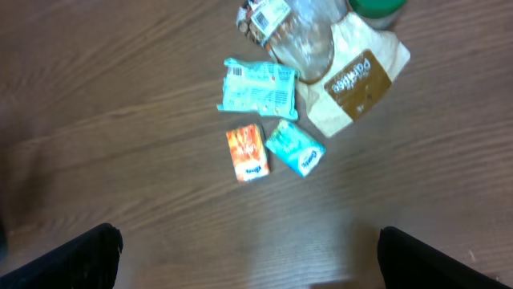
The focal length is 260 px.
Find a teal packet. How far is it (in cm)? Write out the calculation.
Pixel: (259, 87)
Endpoints: (257, 111), (263, 62)
Apparent span = √((263 - 257)² + (111 - 62)²) = 49 px
Real span ≈ 6.9 cm
Depth = focal length · real span / apparent span = 260 · 6.9 / 49 = 36.6 cm
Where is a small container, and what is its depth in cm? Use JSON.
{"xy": [378, 12], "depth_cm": 28.0}
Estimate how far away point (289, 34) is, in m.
0.346
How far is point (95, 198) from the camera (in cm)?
47.7
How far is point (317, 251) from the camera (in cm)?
38.8
